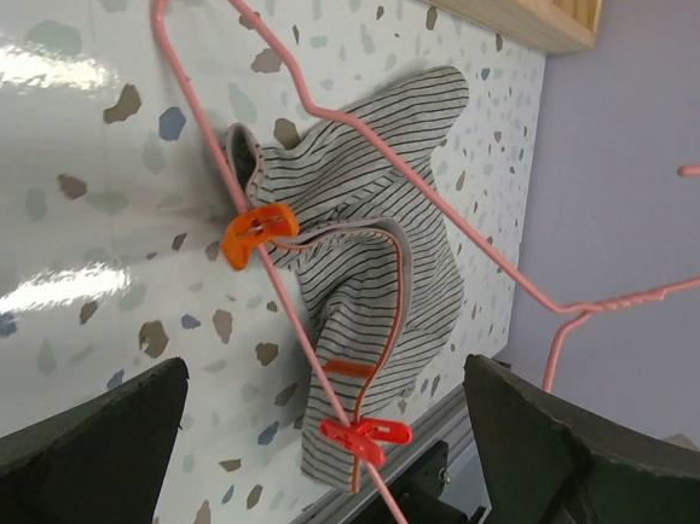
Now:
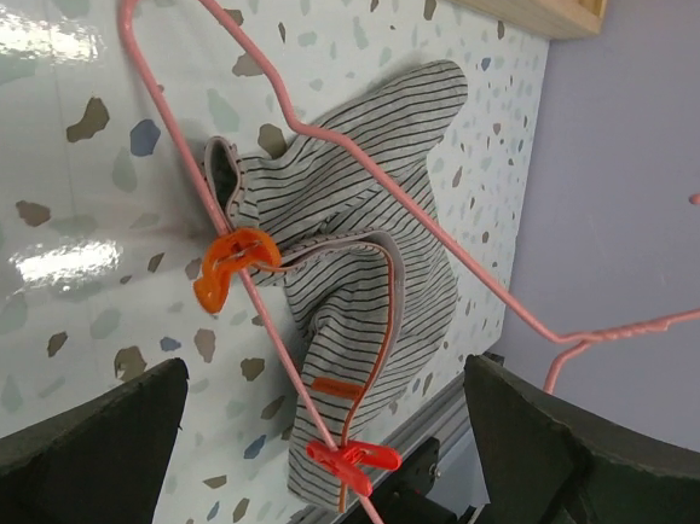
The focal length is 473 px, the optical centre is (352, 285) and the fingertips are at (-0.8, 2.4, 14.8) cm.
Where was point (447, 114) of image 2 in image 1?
[450, 115]
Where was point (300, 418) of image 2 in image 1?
[314, 398]
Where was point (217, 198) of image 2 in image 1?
[237, 179]
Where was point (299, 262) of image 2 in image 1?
[313, 242]
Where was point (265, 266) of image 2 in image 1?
[282, 243]
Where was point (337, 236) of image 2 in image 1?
[349, 220]
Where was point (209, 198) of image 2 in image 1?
[230, 179]
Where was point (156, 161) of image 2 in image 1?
[181, 146]
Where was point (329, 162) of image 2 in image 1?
[339, 156]
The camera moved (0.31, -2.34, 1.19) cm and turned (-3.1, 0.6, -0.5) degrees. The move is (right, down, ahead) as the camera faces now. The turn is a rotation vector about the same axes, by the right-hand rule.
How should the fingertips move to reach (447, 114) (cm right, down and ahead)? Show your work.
Same point in image 1: (450, 115)
Lens distortion: small
With the camera's turn undone = (450, 115) rotated by (3.1, -0.6, 0.5) degrees = (448, 87)
Disparity in y = 87 − 114 = -27 px
Pixels from centre = 87 − 285 = -198 px
Depth = (focal length × move down − pixels from centre × move ahead) ÷ disparity = (473 × (-2.34) − (-198) × 1.19) ÷ (-27) = (-1106.82 − (-235.62)) ÷ (-27) = -871.2 ÷ (-27) = 32.3 cm
Right of the camera = (x − centre x) × depth ÷ focal length = (447 − 352) × 32.3 ÷ 473 = 6.5 cm
Down from the camera = (y − centre y) × depth ÷ focal length = (114 − 285) × 32.3 ÷ 473 = -11.7 cm
Offset = (right, down, depth) − fingertips = (6.5, -11.7, 32.3) − (-0.8, 2.4, 14.8) = (7.3, -14.1, 17.5) cm
Would the fingertips close on that exact spot? no
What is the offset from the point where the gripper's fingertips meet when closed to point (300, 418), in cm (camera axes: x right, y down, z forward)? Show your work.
Same point in image 1: (314, 398)
Lens distortion: small
With the camera's turn undone = (314, 398) rotated by (3.1, -0.6, 0.5) degrees = (309, 371)
Disparity in y = 371 − 418 = -47 px
Pixels from centre = 371 − 285 = 86 px
Depth = (focal length × move down − pixels from centre × move ahead) ÷ disparity = (473 × (-2.34) − 86 × 1.19) ÷ (-47) = (-1106.82 − 102.34) ÷ (-47) = -1209.16 ÷ (-47) = 25.7 cm
Right of the camera = (x − centre x) × depth ÷ focal length = (300 − 352) × 25.7 ÷ 473 = -2.8 cm
Down from the camera = (y − centre y) × depth ÷ focal length = (418 − 285) × 25.7 ÷ 473 = 7.2 cm
Offset = (right, down, depth) − fingertips = (-2.8, 7.2, 25.7) − (-0.8, 2.4, 14.8) = (-2.0, 4.8, 10.9) cm
Would the fingertips close on that exact spot? no
